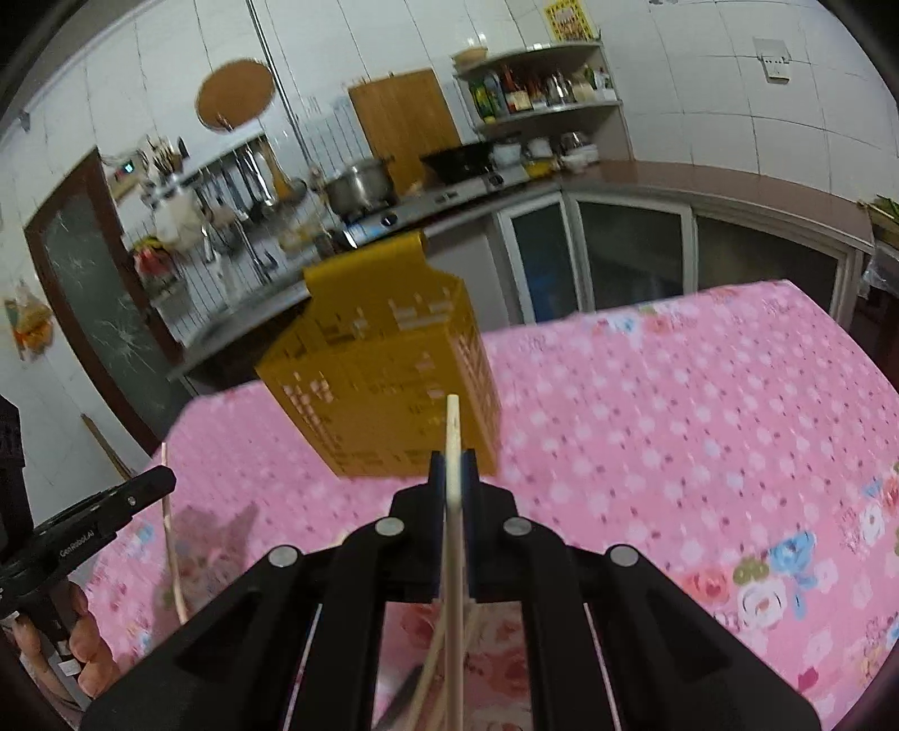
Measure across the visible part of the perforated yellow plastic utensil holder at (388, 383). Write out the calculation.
Real size ≈ 18.4 cm
Edge pixels: (339, 256), (407, 477)
Size in the image = √((407 - 339)² + (477 - 256)²) = 231 px
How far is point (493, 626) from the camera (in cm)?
16.0
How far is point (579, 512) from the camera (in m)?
0.20
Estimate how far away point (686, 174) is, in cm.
85.1
